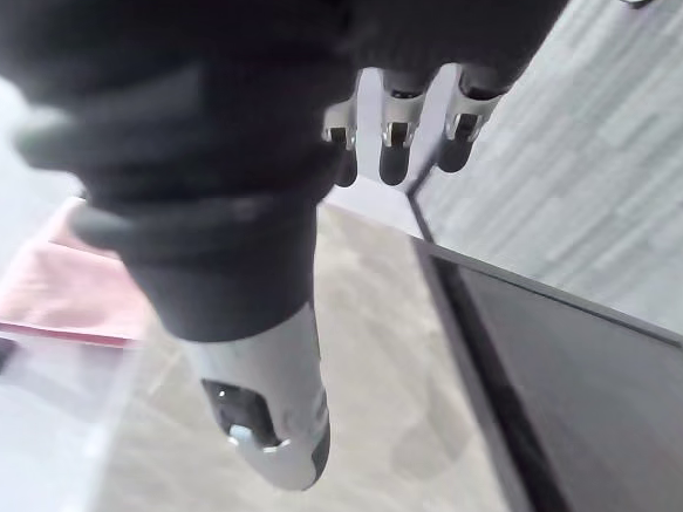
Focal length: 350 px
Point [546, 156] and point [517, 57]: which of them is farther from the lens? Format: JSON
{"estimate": "point [546, 156]"}
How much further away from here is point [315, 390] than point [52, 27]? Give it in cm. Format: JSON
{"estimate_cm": 3.1}
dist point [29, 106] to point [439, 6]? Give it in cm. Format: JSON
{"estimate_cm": 6.2}
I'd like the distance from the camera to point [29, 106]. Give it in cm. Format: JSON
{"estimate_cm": 4.7}
